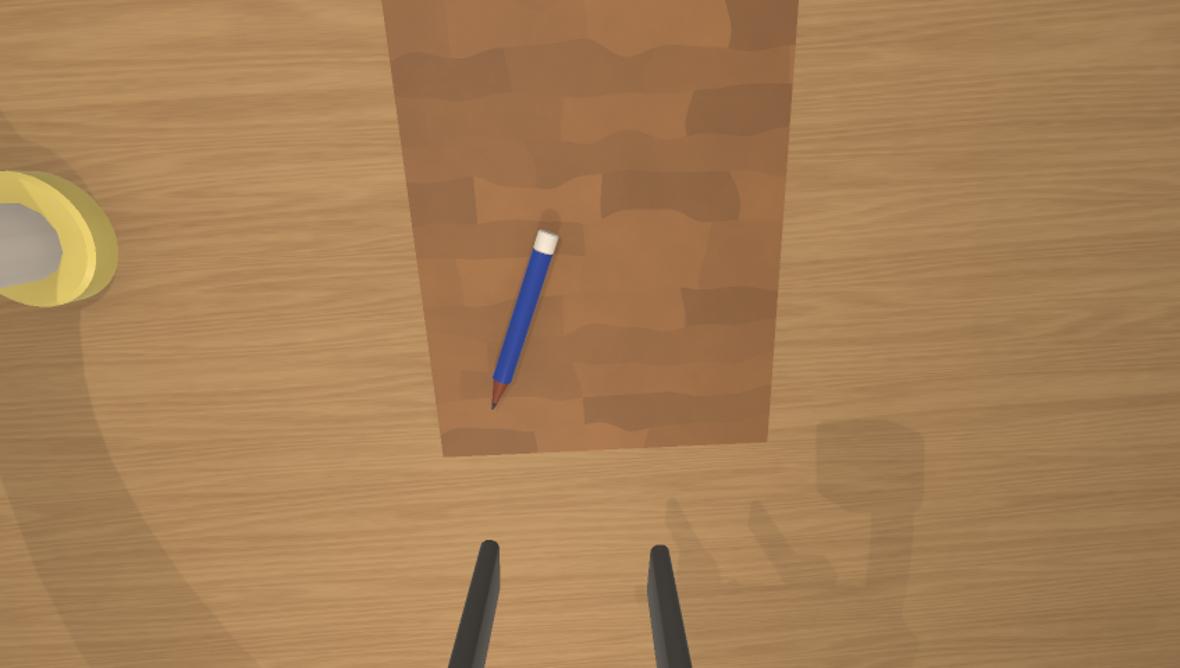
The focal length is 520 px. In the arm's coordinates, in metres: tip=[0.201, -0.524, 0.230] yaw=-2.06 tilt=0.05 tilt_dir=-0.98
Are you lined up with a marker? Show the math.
Marker: pixel (523, 312)
Where the gripper would land: (574, 314)
Error right in the image ≈ -0.036 m
Error up in the image ≈ 0.004 m
Image right, in the arm's axes = (cos(yaw), sin(yaw)) = (cos(-2.06), sin(-2.06)) = (-0.470, -0.883)
Image up, in the arm's axes = (-sin(yaw), cos(yaw)) = (0.883, -0.470)
Move = error right × image right + error up × image up = -0.036 × (-0.470, -0.883) + 0.004 × (0.883, -0.470) = (0.020, 0.030) m
Target = tip + move = (0.201, -0.524) + (0.020, 0.030) = (0.221, -0.494) m
Length of the move = √(0.020² + 0.030²) = 0.036 m
Lined up (within 0.02 m)? 0.036 ≥ 0.02, so no
